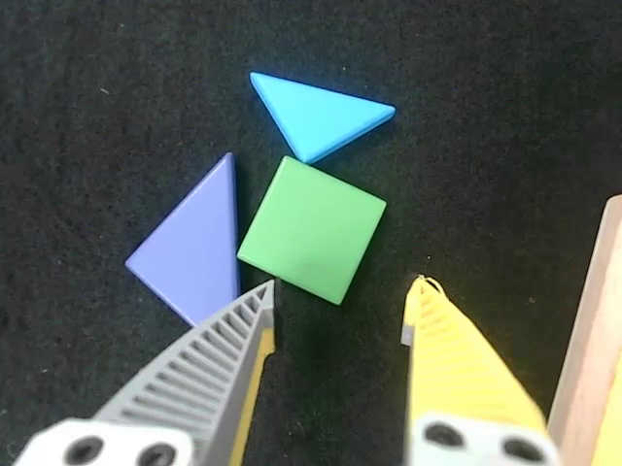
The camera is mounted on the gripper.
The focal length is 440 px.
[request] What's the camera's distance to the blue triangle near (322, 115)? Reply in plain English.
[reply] 13.6 centimeters, roughly.
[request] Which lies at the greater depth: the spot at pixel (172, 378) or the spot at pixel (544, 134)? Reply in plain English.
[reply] The spot at pixel (544, 134), I'd say.
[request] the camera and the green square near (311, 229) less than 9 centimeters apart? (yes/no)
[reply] no
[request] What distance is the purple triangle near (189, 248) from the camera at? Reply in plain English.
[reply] Its depth is about 13.2 centimeters.
